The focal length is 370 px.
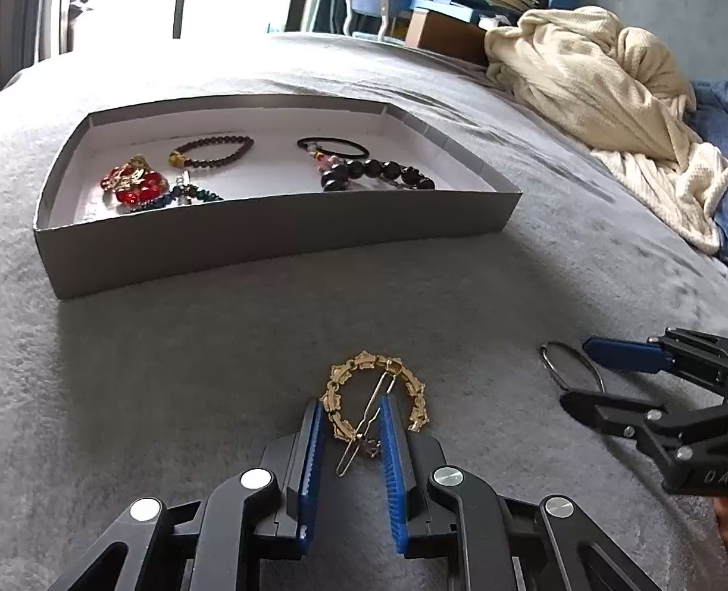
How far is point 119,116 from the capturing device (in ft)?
0.735

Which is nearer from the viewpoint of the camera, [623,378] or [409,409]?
[409,409]

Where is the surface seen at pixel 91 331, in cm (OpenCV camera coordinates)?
(-10.9, 1.2, 11.7)

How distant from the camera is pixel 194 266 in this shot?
0.153m

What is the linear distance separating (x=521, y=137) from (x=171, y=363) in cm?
71.7

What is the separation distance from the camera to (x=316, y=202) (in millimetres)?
163

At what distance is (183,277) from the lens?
0.494ft

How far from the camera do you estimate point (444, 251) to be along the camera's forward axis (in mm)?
221

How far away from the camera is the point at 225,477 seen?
0.095m

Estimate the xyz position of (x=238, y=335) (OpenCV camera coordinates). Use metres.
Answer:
(-0.049, 0.015, 0.136)

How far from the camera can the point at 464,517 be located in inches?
2.42

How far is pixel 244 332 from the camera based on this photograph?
0.455 ft

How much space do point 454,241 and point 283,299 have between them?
12.7 cm

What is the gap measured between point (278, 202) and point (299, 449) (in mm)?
105

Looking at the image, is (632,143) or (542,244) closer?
(542,244)

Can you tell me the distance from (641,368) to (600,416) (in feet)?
0.223

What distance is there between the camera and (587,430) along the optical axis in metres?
0.140

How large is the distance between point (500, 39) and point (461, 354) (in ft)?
4.353

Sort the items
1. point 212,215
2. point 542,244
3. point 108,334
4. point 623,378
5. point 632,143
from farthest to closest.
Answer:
1. point 632,143
2. point 542,244
3. point 623,378
4. point 212,215
5. point 108,334

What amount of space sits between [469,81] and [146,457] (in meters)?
1.224

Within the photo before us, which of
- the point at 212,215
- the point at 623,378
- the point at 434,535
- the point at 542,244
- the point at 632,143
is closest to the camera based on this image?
the point at 434,535

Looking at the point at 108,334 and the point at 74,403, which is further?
the point at 108,334

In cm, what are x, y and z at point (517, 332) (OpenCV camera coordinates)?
(8.2, 1.9, 18.2)
